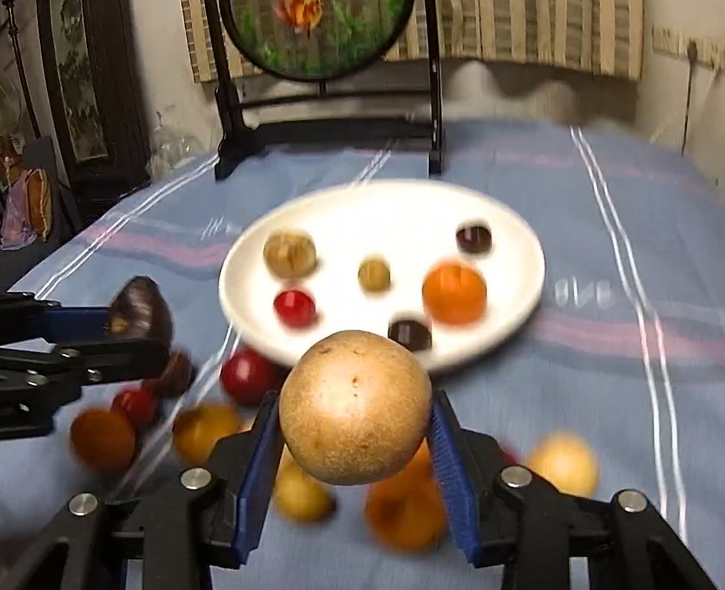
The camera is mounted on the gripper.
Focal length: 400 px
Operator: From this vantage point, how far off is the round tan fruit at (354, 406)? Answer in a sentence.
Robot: From where the picture was taken, the round tan fruit at (354, 406) is about 96 mm away.
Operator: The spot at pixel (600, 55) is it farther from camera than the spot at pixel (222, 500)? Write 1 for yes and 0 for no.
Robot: 1
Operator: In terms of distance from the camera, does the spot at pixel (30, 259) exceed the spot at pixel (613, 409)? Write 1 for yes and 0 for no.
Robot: 1
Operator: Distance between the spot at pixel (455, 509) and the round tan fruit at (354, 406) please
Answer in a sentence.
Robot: In the real scene, the spot at pixel (455, 509) and the round tan fruit at (354, 406) are separated by 35 mm, point to point.
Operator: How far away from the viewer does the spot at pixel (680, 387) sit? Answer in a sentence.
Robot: The photo places the spot at pixel (680, 387) at a depth of 200 mm.
